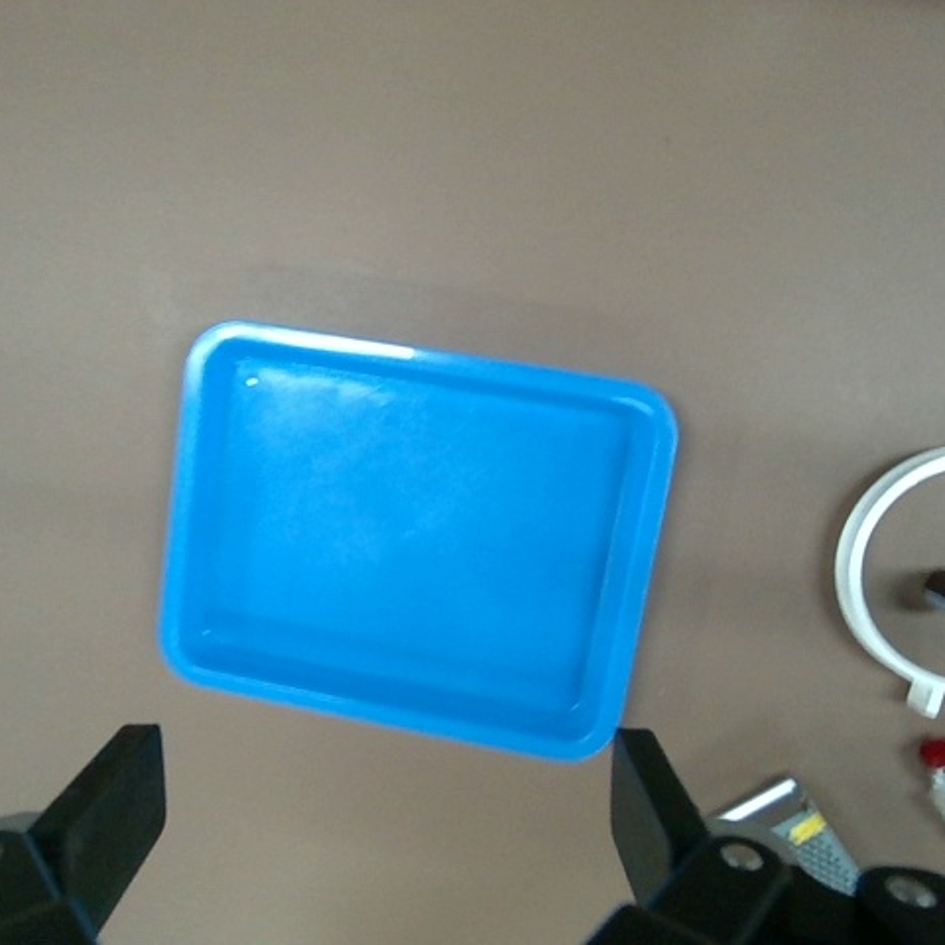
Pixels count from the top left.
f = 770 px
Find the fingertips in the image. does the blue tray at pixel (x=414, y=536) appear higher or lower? higher
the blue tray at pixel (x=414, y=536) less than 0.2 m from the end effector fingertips no
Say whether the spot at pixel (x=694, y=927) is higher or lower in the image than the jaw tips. lower
